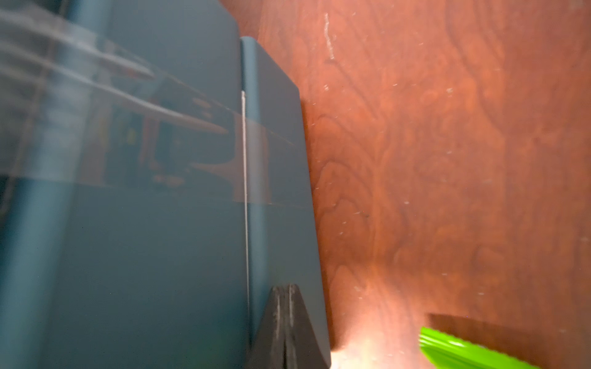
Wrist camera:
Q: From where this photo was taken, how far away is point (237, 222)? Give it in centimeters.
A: Maybe 10.2 centimeters.
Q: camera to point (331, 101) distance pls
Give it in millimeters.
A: Somewhere near 177 millimeters.
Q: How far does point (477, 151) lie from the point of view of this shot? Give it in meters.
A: Close to 0.115 meters.
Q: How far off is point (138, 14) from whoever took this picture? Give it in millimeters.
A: Its depth is about 81 millimeters.
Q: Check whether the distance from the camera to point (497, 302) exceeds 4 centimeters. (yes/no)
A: Yes.
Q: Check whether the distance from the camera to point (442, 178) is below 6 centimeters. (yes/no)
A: No.
